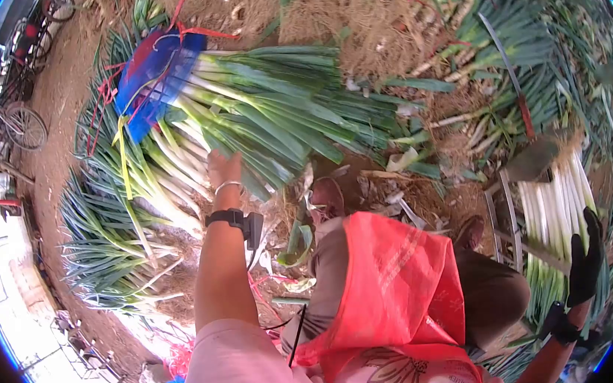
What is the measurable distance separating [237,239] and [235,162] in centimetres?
17.9

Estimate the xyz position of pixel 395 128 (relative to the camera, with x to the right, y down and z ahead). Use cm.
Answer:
(27.5, -18.9, 64.4)

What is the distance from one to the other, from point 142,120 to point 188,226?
1.330ft

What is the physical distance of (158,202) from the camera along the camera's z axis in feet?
2.35

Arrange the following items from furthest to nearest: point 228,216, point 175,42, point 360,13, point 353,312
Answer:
1. point 175,42
2. point 360,13
3. point 228,216
4. point 353,312

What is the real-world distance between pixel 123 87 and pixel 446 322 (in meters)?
1.07

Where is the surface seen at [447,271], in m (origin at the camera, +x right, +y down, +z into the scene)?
(0.235, 0.139, 0.314)

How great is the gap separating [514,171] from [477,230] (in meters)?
0.29

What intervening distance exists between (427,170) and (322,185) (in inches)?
13.62

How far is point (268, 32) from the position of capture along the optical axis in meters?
0.63

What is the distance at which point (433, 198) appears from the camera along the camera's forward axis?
2.224 feet

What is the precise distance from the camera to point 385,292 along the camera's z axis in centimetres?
25.2

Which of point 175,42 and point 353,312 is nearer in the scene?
point 353,312

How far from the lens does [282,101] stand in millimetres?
571

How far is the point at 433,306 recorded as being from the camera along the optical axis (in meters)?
0.34

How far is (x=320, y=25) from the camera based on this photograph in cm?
48.6

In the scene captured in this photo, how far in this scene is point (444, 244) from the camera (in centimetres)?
29.1

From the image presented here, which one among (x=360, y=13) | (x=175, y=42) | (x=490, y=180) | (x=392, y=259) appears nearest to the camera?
(x=392, y=259)

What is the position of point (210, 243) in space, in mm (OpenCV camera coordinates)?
(-141, 79, 312)

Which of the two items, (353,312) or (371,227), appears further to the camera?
(371,227)

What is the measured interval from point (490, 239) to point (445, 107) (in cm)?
54.6

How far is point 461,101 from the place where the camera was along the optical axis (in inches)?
22.39

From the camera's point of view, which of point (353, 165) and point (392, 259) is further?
point (353, 165)
